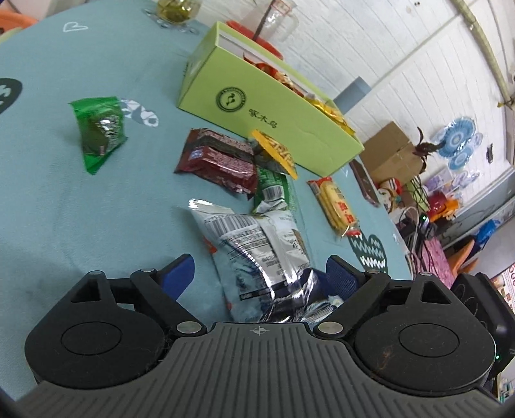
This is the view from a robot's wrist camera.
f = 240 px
Toward the yellow packet at x=272, y=156, the dark red packet at x=219, y=159 needs a camera-frame move of 5.1 centimetres to the right, 0.8 centimetres up and 2.9 centimetres forward.
Sliding the light green box at x=224, y=89 over to the dark red packet at x=219, y=159 would move it in the image in this vertical direction: down.
